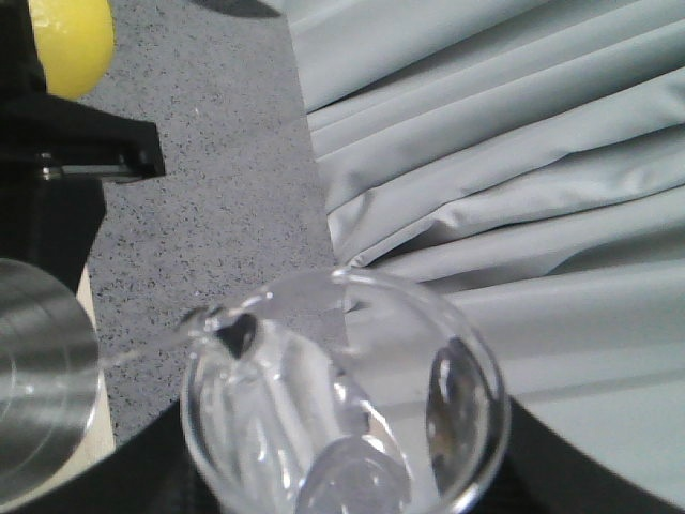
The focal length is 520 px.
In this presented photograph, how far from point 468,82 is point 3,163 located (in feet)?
1.534

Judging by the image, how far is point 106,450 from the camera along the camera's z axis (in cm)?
25.9

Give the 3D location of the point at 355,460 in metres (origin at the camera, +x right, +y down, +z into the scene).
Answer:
(0.002, 0.035, 0.086)

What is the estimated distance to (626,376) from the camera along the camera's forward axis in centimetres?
49.8

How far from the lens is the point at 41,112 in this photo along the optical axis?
12.2 cm

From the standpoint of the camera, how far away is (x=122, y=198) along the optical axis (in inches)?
12.97

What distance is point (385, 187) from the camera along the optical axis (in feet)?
1.861

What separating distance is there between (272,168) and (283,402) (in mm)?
434

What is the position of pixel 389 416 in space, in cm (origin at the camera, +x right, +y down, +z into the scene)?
(0.8, 3.1, 9.7)

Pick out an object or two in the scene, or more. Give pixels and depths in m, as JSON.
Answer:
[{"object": "plain pale grey pleated curtain", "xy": [514, 150], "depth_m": 0.488}]

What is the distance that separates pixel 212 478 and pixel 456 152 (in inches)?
19.47

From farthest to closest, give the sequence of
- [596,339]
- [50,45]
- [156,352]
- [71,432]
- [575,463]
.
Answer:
1. [596,339]
2. [156,352]
3. [50,45]
4. [71,432]
5. [575,463]

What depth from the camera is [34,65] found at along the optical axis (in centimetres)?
11.5

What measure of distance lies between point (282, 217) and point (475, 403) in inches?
16.60

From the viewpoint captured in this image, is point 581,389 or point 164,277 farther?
point 581,389

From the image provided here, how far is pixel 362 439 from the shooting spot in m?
0.087

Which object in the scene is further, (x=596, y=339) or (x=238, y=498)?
(x=596, y=339)

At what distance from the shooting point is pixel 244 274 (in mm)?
426
